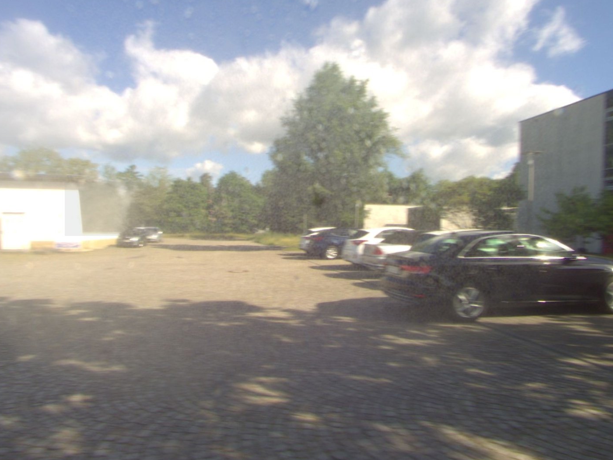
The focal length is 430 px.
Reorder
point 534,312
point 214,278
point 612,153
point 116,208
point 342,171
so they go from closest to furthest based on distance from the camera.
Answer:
point 534,312, point 214,278, point 612,153, point 342,171, point 116,208

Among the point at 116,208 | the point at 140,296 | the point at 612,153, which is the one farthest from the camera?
the point at 116,208

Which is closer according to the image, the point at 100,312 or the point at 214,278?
the point at 100,312

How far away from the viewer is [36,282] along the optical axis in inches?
473

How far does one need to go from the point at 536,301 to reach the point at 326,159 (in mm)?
21324

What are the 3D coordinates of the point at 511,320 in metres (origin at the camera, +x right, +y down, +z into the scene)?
(3.40, 1.45, 7.34)

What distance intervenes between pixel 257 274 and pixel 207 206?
66510 millimetres

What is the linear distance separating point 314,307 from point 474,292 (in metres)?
2.94

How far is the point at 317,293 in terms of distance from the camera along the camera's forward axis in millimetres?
10221

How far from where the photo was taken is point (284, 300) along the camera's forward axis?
932 cm

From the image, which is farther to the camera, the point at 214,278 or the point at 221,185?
the point at 221,185

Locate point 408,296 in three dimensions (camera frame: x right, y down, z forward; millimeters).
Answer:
(1634, 1031, 7065)

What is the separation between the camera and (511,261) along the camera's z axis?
23.7ft

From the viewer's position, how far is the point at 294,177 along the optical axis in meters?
26.8

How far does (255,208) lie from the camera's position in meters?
75.0

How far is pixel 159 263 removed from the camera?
18.0 metres

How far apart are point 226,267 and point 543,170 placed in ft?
66.1

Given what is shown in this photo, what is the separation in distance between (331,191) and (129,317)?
19996mm

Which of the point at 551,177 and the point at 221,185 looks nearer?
the point at 551,177

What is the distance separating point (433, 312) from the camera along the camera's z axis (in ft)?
26.5

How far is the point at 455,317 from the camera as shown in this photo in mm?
7075

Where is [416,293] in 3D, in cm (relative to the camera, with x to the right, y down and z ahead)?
(175, 98, 699)

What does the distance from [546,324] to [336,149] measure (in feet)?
68.0
